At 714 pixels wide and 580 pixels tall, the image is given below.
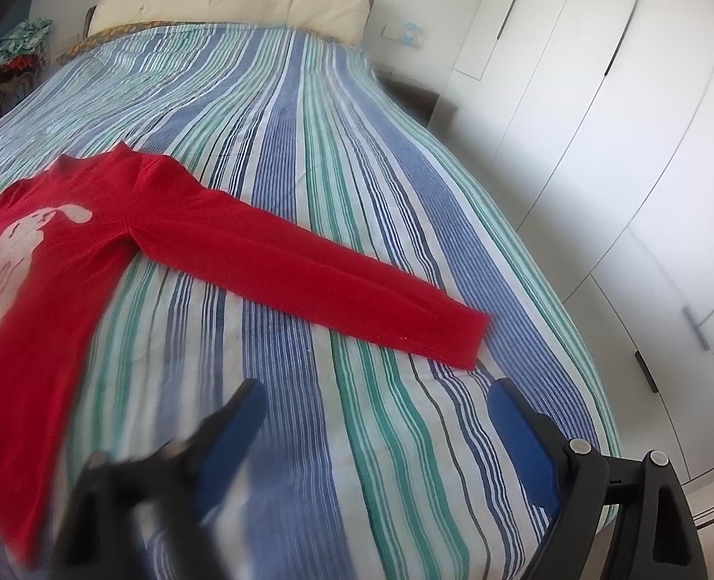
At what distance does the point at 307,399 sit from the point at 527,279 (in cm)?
23.2

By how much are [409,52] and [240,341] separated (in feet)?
6.681

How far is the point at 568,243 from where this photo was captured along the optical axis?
1.056 m

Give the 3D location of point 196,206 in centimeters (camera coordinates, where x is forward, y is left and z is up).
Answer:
(25.9, 15.3, 7.9)

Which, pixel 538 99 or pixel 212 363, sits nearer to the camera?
pixel 212 363

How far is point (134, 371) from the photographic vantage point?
15.0 cm

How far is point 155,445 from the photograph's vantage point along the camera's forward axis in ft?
0.413

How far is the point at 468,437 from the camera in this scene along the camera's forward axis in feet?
0.563

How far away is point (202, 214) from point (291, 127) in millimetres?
255

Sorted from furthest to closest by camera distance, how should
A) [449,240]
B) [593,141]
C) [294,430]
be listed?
[593,141]
[449,240]
[294,430]

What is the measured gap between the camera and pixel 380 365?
20.0cm

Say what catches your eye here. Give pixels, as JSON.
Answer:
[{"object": "cream headboard", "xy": [229, 5]}, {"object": "sweater", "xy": [42, 273]}]

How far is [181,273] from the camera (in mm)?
212

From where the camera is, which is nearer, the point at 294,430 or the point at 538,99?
the point at 294,430

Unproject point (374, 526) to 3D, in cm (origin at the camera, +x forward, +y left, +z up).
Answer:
(12.7, -0.7, -12.3)

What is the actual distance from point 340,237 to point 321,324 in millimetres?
99

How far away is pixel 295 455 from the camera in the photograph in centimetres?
14.8

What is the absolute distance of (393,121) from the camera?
20.07 inches
